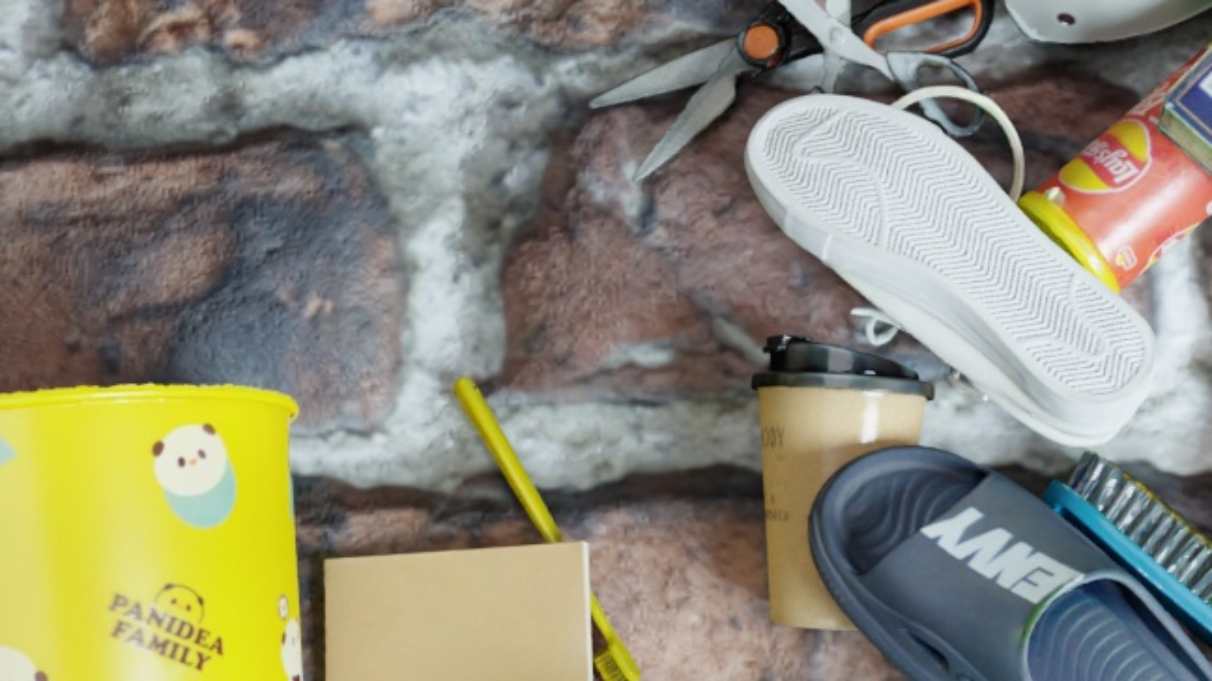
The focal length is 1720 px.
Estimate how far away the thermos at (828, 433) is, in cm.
86.3
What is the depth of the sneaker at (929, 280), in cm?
87.3
